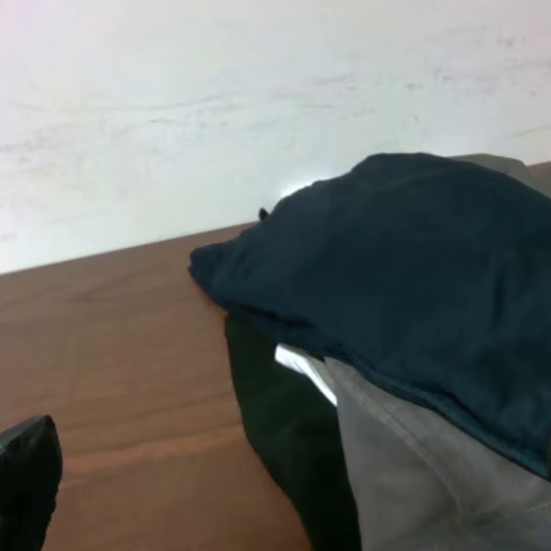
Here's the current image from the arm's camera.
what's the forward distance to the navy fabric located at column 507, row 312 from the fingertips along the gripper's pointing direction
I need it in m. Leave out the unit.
0.195
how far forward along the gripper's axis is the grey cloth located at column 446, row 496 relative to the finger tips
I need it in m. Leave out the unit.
0.096
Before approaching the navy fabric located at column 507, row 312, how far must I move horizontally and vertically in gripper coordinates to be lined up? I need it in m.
right by 0.126, down by 0.077
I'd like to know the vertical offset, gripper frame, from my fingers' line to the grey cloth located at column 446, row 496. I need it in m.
down by 0.120
